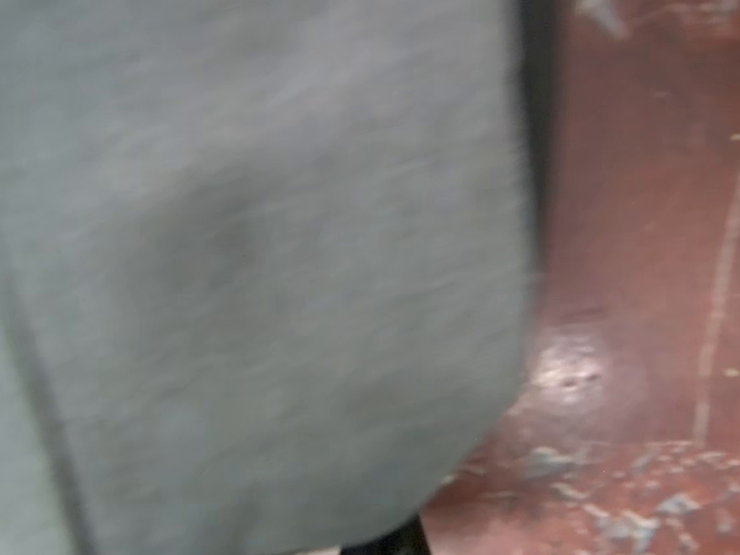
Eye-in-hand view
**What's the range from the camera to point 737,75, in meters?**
about 0.08 meters

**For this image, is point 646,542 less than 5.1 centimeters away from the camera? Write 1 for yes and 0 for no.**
0

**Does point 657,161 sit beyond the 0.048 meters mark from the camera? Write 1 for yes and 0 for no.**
1

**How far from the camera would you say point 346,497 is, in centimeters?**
about 9 centimeters

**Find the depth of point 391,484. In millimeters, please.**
about 87 millimeters

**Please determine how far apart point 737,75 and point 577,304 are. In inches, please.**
about 2 inches

